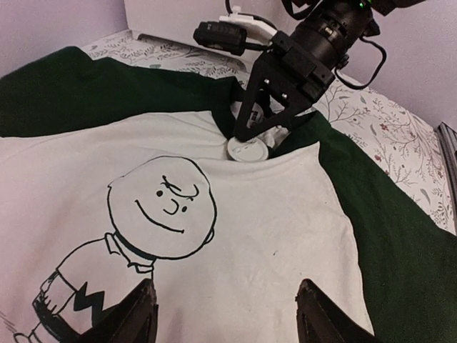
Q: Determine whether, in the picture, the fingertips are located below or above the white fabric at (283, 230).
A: In the picture, the fingertips are below the white fabric at (283, 230).
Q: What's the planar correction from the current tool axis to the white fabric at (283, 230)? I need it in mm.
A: Move 46 millimetres to the right and 42 millimetres down.
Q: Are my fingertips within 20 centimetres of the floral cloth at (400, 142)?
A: nope
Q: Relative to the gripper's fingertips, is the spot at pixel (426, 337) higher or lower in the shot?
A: In the shot, the spot at pixel (426, 337) appears lower than the gripper's fingertips.
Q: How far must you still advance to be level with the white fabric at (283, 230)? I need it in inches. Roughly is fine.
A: About 4 inches along the axis.
